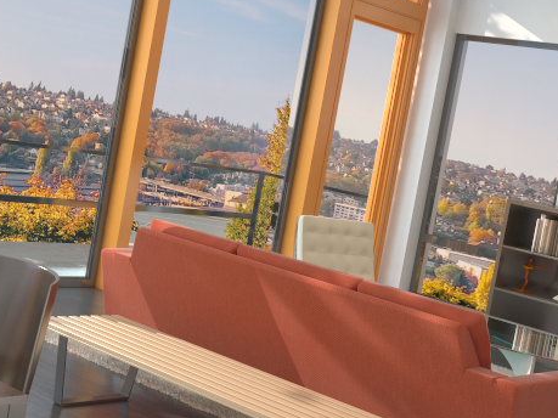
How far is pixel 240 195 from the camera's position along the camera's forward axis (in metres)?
9.10

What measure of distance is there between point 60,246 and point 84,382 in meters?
2.50

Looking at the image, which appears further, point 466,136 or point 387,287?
point 466,136

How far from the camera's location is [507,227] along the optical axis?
890 cm

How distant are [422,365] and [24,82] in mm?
4071

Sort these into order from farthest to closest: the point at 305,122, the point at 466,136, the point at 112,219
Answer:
the point at 466,136, the point at 305,122, the point at 112,219

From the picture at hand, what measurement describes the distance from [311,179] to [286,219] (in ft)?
1.41

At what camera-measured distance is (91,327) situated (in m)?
5.15

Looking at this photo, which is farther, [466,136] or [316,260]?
[466,136]

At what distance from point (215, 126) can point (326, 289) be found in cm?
420

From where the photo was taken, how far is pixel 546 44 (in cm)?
953

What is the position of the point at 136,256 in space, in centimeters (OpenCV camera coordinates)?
(-73, 25, 563)

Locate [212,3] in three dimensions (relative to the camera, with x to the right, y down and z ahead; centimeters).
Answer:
(-52, -161, 847)

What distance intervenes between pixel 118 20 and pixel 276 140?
1969mm

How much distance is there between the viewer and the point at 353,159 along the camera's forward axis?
9943mm

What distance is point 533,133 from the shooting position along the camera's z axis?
9.60 metres

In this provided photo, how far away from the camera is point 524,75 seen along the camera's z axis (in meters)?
9.69

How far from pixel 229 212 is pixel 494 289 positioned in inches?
90.9

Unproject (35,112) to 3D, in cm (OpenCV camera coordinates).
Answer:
(-165, -66, 753)

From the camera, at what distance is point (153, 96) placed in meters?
7.98

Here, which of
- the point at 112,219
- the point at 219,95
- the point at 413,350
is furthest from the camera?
the point at 219,95

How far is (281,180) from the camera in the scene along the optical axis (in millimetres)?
9427

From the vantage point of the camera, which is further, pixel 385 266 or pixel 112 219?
pixel 385 266
